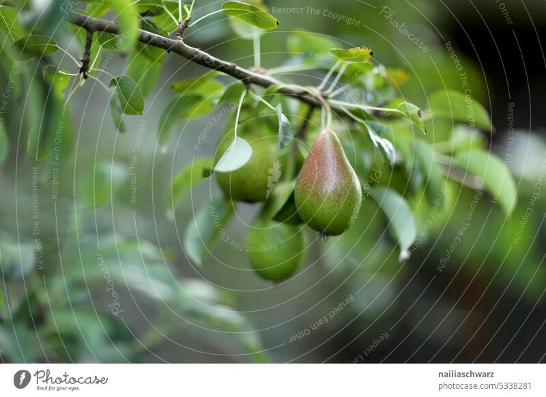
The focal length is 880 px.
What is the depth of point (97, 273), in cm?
91.3
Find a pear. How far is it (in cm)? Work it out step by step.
Position in the image: (327, 187)
Edges: (324, 129), (329, 234)
Size in the image = sqrt((329 - 324)**2 + (234 - 129)**2) = 105 px
Real size ~ 7.0 cm
Distance from the camera = focal length * real size / size in the image = 880 * 7.0 / 105 = 58.7 cm
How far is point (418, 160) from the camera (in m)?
0.759
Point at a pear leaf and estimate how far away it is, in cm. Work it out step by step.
Position in the image: (397, 217)
Edges: (383, 186), (409, 256)
Size in the image = sqrt((409 - 383)**2 + (256 - 186)**2) = 75 px
Real size ~ 6.1 cm
Distance from the camera = focal length * real size / size in the image = 880 * 6.1 / 75 = 71.6 cm
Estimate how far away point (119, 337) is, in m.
0.885
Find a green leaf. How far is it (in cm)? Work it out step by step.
Position in the image: (42, 121)
Edges: (41, 79), (41, 160)
Size in the image = 160 - 79 = 81 px
Real size ~ 6.2 cm
Distance from the camera = focal length * real size / size in the image = 880 * 6.2 / 81 = 67.4 cm
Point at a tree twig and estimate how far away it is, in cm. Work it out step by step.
Position in the image: (200, 58)
Edges: (72, 15), (342, 111)
Size in the image = sqrt((342 - 72)**2 + (111 - 15)**2) = 287 px
Real size ~ 20.2 cm
Distance from the camera = focal length * real size / size in the image = 880 * 20.2 / 287 = 61.9 cm
